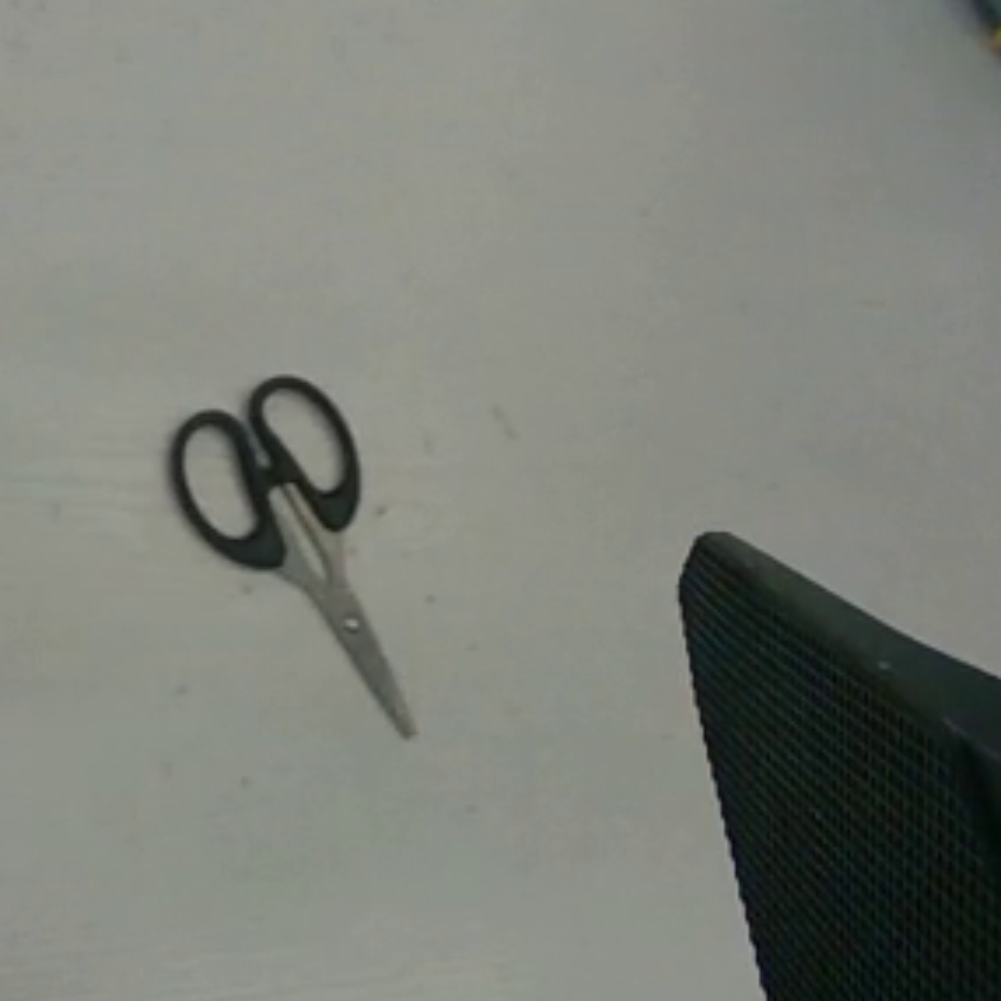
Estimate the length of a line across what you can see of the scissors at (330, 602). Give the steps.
True span ≈ 10.2 cm
Edge pixels: (238, 417), (388, 718)
Apparent span = sqrt((388 - 238)^2 + (718 - 417)^2) = 336 px
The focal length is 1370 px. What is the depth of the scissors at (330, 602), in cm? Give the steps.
Distance from the camera = focal length * true span / apparent span = 1370 * 10.2 / 336 = 41.6 cm
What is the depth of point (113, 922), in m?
0.372
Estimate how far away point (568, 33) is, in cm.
50.5
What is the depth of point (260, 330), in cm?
43.0
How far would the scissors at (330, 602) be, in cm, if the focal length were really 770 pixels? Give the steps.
Distance from the camera = focal length * true span / apparent span = 770 * 10.2 / 336 = 23.4 cm
